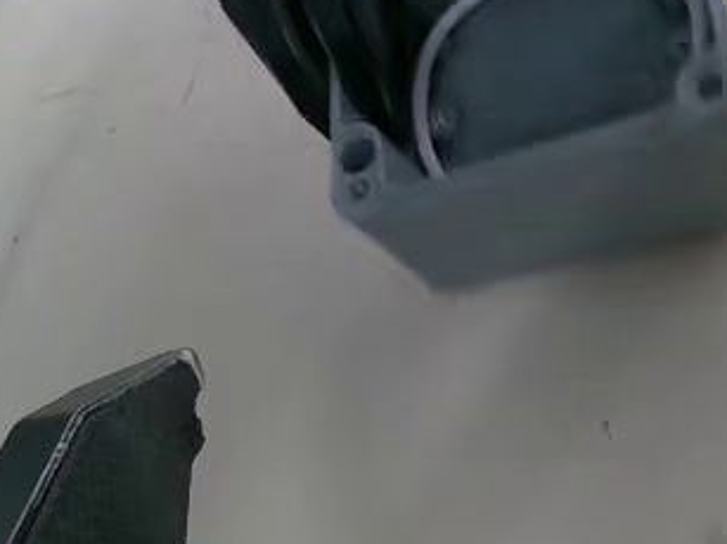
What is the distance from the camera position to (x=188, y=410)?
106 mm

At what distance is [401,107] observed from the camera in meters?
0.17

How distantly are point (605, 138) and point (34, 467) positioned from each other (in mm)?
93

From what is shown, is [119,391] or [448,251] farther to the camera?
[448,251]

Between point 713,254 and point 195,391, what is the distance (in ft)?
0.33

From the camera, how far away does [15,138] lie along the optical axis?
0.25 m

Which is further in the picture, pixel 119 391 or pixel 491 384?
pixel 491 384

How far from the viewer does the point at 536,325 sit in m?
0.17

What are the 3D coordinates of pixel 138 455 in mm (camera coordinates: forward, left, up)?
(89, 21, -17)

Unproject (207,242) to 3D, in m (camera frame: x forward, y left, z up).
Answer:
(0.205, 0.034, 0.006)

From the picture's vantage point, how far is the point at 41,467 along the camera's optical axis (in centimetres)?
7.6

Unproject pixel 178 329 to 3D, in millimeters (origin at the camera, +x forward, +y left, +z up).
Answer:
(199, 39, -12)

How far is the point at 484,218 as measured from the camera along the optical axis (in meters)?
0.16

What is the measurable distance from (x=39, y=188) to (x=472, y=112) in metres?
0.12

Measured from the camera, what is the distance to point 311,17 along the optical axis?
0.528 ft

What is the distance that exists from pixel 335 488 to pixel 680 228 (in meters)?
0.08

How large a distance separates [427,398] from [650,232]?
5.1 cm

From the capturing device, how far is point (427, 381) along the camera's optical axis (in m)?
0.17

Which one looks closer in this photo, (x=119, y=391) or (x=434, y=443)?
(x=119, y=391)

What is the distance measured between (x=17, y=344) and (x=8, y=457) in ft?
0.53

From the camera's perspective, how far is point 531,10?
18.1cm
